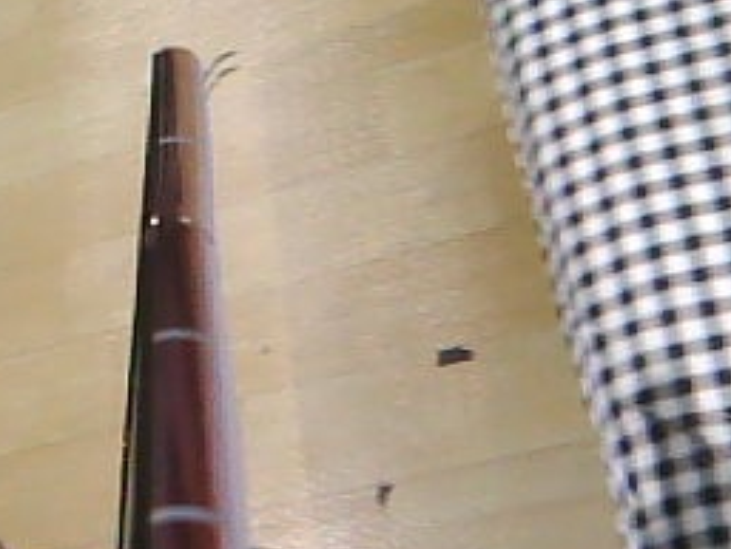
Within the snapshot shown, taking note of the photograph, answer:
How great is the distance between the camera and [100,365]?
4.921 ft

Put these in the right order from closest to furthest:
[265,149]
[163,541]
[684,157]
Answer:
[163,541] → [684,157] → [265,149]

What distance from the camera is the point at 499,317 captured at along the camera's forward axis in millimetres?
1408

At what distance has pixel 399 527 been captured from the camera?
4.336 feet

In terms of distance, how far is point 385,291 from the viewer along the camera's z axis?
4.778ft

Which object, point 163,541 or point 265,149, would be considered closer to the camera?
point 163,541

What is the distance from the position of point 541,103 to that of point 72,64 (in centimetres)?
101.7

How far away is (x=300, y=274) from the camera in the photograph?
1.494 metres

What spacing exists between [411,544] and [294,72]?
23.87 inches

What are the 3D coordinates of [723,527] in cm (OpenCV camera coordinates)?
(17.3, 12.4, 72.1)

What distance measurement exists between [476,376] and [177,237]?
1.247 meters

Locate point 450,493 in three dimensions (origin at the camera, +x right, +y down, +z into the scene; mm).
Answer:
(79, 203, 1322)

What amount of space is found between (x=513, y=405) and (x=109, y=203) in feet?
1.789

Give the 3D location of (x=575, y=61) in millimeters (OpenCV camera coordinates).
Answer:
(125, -129, 881)

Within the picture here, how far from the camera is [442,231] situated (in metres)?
1.477

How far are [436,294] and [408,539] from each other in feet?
0.856

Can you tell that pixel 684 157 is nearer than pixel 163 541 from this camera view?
No

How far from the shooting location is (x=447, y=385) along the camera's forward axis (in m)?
1.383

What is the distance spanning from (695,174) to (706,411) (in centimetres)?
14.4

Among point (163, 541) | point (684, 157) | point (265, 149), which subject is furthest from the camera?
point (265, 149)

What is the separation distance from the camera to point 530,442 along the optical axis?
133.1 centimetres

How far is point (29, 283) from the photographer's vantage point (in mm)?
1589
